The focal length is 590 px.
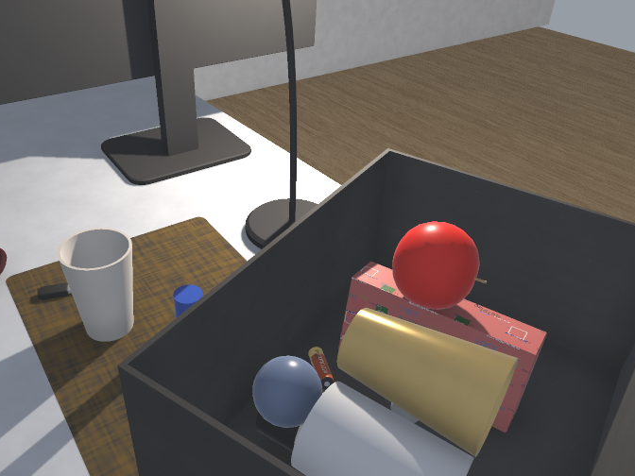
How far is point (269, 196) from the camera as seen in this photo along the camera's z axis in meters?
0.896

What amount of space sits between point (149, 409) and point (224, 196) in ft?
1.747

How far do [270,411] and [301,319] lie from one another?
0.549 feet

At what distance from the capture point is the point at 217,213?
84.9 cm

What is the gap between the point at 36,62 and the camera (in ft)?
2.601

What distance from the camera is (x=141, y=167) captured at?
0.928 meters

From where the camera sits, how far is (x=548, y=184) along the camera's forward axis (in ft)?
8.984

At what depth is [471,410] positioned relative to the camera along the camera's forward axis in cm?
39.7

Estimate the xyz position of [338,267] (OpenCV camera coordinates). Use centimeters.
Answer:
(2.3, 3.3, 65.5)

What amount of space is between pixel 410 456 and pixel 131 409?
0.191 m

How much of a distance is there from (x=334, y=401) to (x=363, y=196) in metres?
0.282

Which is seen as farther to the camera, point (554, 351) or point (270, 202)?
point (270, 202)

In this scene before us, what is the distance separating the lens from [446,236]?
20.40 inches

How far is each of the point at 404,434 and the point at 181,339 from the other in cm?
17.1

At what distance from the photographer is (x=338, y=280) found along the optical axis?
66.8 centimetres

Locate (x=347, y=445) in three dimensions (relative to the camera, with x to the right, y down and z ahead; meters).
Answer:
(0.020, 0.138, 0.396)

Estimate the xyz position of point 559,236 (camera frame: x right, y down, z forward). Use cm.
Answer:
(24.1, -0.1, 60.6)

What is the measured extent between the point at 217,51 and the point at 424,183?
0.474 m

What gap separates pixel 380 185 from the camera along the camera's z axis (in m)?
0.676
